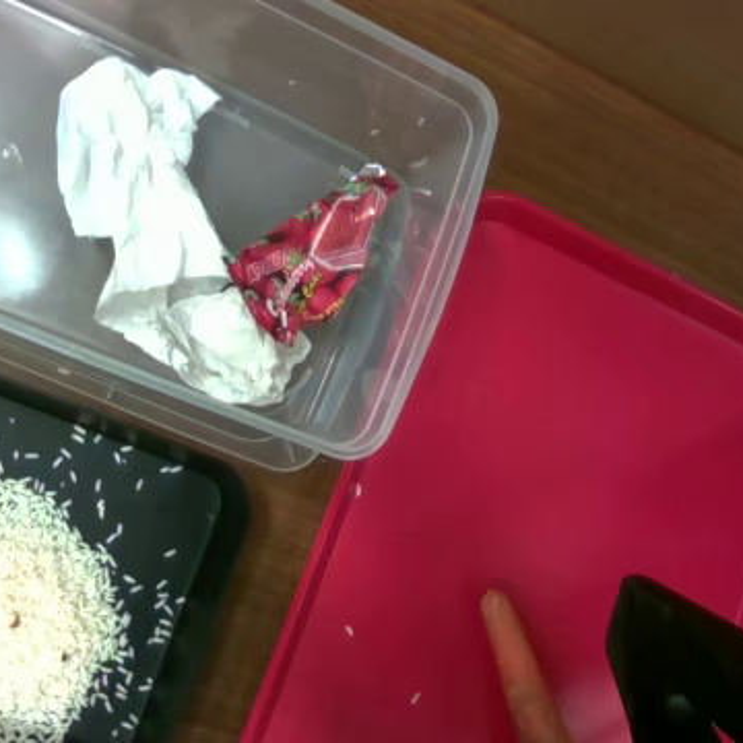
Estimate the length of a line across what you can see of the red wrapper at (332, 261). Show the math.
Real size ≈ 5.1 cm
Endpoints: (300, 213), (352, 290)
Apparent size = √((352 − 300)² + (290 − 213)²) = 93 px
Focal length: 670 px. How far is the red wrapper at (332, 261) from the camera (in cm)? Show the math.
Depth = focal length × real size ÷ apparent size = 670 × 5.1 ÷ 93 = 36.7 cm
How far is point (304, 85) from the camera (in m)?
0.364
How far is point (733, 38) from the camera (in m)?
0.383
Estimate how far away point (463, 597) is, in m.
0.387
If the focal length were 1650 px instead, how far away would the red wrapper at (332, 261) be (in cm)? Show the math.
Depth = focal length × real size ÷ apparent size = 1650 × 5.1 ÷ 93 = 90.5 cm
